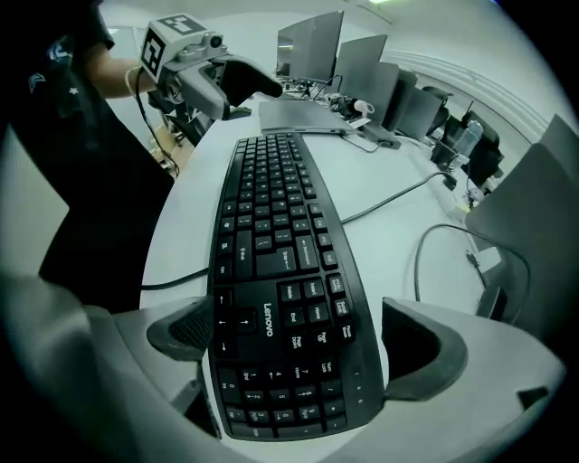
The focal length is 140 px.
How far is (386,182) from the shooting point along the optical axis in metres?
0.229

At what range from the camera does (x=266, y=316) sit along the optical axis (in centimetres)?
9.1

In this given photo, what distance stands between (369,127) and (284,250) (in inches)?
18.67

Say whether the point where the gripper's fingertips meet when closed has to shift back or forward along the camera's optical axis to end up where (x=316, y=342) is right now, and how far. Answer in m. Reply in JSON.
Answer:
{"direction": "back", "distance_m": 0.020}

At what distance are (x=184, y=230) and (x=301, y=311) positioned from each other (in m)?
0.180

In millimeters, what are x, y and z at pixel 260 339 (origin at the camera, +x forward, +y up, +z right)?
(89, -86, -24)

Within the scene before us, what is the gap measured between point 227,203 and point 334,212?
0.379 feet

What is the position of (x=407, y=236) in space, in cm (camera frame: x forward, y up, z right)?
(16.9, -0.9, 17.6)

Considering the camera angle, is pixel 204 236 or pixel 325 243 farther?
pixel 204 236

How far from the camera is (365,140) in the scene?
1.054 feet

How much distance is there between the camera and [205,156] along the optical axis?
251mm

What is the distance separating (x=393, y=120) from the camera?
1.080 ft

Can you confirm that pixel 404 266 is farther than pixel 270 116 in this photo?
No

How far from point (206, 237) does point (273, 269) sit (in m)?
0.104

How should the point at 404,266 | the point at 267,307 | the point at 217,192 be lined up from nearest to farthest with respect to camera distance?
the point at 267,307 < the point at 404,266 < the point at 217,192

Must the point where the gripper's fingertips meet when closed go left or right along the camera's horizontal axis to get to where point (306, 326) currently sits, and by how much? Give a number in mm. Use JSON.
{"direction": "right", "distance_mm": 19}

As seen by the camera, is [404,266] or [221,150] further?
[221,150]

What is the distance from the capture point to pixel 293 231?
138mm

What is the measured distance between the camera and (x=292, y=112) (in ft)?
1.168

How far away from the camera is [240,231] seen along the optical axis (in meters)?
0.114

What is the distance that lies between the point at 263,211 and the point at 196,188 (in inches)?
6.53

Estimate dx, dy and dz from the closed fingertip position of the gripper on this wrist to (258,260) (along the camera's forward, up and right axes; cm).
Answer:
(0.8, 2.7, -2.1)

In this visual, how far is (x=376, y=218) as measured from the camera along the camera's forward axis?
0.601 ft

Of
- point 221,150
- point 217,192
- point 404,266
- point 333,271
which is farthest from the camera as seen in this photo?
point 221,150

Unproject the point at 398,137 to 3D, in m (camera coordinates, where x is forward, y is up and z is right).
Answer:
(0.383, 0.357, 0.414)

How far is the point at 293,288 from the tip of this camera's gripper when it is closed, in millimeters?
11

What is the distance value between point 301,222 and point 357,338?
117 millimetres
